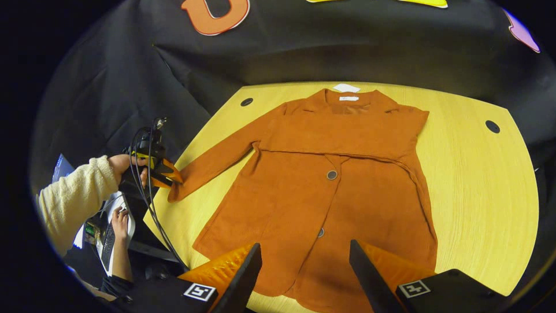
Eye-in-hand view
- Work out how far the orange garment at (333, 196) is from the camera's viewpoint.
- roughly 31.4 centimetres
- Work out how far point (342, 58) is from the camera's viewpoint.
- roughly 47.5 centimetres
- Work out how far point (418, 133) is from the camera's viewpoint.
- roughly 32.2 centimetres
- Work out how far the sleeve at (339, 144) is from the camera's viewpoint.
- roughly 38.3 centimetres
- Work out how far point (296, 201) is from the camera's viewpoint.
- roughly 34.0 centimetres
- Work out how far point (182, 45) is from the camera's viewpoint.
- roughly 57.2 centimetres
